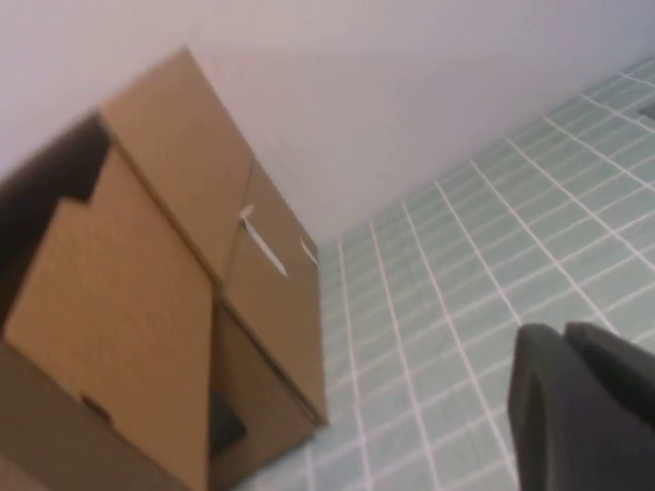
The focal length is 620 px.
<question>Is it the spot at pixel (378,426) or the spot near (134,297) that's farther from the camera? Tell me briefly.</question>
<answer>The spot at pixel (378,426) is further.</answer>
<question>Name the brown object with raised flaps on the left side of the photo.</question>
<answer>an open cardboard box</answer>
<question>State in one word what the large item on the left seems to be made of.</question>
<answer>cardboard</answer>
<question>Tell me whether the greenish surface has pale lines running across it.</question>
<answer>yes, it does</answer>
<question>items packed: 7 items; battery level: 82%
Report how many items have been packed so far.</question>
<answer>So far, 7 items have been packed.</answer>
